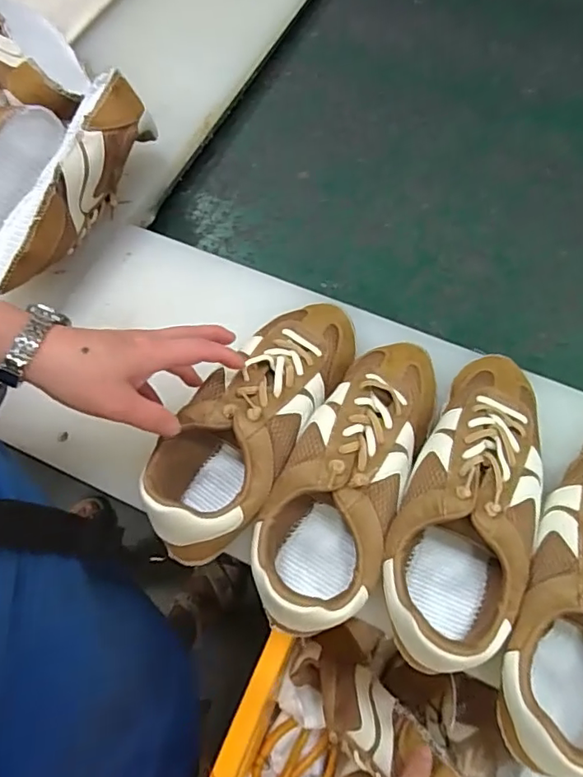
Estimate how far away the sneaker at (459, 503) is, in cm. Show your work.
Edge pixels: (493, 354), (433, 674)
Physical size parallel to the image plane ≈ 23.9 cm
Apparent size = √((493 − 433)² + (674 − 354)²) = 326 px
Focal length ≈ 530 px
Distance = focal length × physical size / apparent size = 530 × 23.9 / 326 = 38.9 cm
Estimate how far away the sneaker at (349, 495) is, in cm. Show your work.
Edge pixels: (392, 344), (295, 635)
Physical size parallel to the image plane ≈ 23.4 cm
Apparent size = √((392 − 295)² + (635 − 344)²) = 307 px
Distance = focal length × physical size / apparent size = 530 × 23.4 / 307 = 40.4 cm
